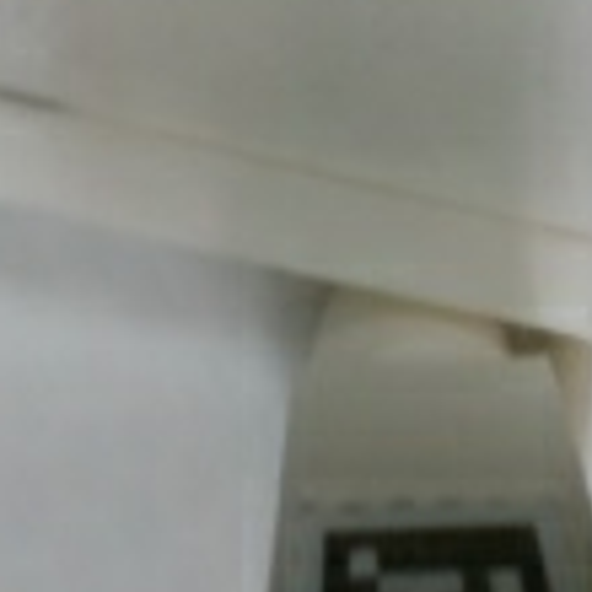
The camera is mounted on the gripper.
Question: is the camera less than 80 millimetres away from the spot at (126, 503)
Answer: no

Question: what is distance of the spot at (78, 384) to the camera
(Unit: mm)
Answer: 132

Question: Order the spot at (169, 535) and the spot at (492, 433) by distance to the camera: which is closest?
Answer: spot at (492, 433)

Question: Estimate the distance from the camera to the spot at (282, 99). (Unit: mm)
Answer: 96

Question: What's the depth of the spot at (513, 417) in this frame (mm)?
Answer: 89

